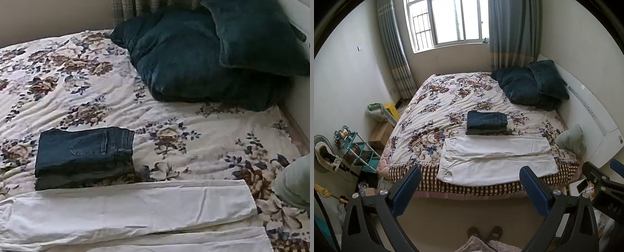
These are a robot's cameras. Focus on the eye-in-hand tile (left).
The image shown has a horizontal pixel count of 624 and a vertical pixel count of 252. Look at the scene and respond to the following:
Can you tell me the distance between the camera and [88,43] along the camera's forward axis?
1.756 meters

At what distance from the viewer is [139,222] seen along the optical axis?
2.644 feet

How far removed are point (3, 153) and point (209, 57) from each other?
957 millimetres

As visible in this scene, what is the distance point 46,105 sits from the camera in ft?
4.123

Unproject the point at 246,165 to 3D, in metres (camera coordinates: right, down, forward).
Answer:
(0.331, 0.131, 1.020)

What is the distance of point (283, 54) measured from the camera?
1.189 metres

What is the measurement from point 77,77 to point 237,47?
0.776m

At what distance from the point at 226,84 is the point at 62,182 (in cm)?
80.5

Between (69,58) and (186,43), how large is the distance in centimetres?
65.9

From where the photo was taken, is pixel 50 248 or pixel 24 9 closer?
pixel 50 248

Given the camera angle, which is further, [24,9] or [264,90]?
[24,9]

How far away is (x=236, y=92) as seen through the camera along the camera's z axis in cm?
128.7

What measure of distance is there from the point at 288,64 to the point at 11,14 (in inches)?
78.38

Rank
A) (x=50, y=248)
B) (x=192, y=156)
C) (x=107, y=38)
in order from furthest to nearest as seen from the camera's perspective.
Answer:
(x=107, y=38) → (x=192, y=156) → (x=50, y=248)

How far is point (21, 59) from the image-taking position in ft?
5.418

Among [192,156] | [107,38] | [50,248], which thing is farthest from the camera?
[107,38]

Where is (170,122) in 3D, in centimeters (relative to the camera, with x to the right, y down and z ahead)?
(6.1, -1.6, 118.3)

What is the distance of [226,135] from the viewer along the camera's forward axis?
3.732 feet

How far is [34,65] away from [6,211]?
100.8 centimetres

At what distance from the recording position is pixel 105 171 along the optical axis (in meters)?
0.917

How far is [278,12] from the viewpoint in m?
1.261

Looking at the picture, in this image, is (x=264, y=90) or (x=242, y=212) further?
(x=264, y=90)

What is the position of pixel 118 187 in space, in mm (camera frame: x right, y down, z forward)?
(-114, 192, 906)
